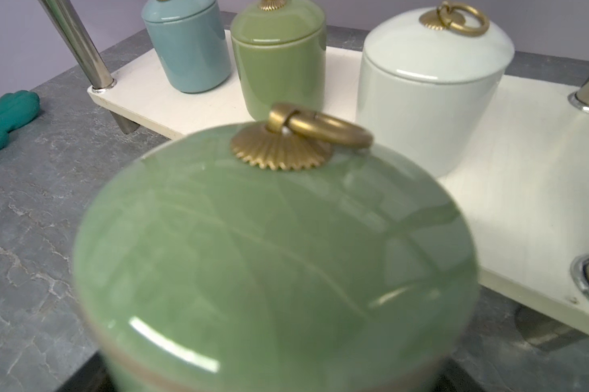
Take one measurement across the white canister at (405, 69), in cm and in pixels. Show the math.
Actual size ≈ 7.4 cm
Edges: (363, 48), (484, 110)
Size in pixels = √((484 − 363)² + (110 − 48)²) = 136 px
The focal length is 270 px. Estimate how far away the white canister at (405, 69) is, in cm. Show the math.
Depth = focal length × actual size ÷ size in pixels = 270 × 7.4 ÷ 136 = 14.7 cm
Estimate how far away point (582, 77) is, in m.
0.34
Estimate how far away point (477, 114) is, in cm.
15.1
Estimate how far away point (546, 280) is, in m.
0.14
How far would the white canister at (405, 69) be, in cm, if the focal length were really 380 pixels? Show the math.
Depth = focal length × actual size ÷ size in pixels = 380 × 7.4 ÷ 136 = 20.7 cm
